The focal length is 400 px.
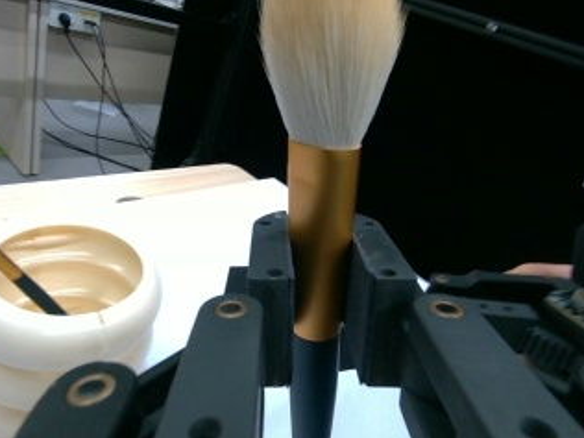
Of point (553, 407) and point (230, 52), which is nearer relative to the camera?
point (553, 407)

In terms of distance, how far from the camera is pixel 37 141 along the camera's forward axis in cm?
149.4

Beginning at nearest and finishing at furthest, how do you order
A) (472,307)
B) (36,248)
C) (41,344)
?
1. (472,307)
2. (41,344)
3. (36,248)

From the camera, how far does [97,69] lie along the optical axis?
1.49 meters

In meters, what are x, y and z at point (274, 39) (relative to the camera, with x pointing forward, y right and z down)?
(0.078, -0.003, -0.035)

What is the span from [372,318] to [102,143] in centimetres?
212.2

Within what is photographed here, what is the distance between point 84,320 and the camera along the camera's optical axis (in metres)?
0.19

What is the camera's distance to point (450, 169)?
3.167 feet

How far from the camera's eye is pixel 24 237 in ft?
0.76

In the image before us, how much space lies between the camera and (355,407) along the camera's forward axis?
1.078 ft

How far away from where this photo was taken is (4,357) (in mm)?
182

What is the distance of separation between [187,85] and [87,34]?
0.39 meters

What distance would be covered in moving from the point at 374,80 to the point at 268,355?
59 millimetres

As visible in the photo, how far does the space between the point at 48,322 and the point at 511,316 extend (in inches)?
8.02

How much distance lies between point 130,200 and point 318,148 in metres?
0.47

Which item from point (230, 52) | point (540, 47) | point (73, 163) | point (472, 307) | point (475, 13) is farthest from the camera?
point (73, 163)

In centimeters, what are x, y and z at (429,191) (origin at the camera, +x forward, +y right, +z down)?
(100.2, 34.0, -6.9)

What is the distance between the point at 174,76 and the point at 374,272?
4.790 feet

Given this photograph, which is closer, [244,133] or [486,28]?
[486,28]

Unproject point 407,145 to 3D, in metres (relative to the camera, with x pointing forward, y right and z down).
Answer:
(1.015, 0.289, -0.186)

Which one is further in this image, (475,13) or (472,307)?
(475,13)

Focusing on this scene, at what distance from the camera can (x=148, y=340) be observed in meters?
0.24

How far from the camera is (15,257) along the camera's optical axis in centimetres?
23.0
